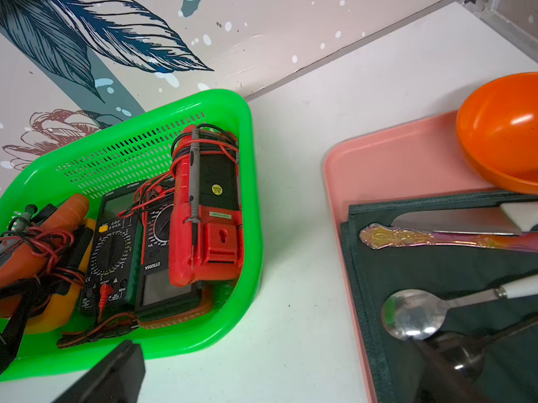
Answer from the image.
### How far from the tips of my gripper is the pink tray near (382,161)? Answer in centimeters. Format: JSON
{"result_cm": 27.5}

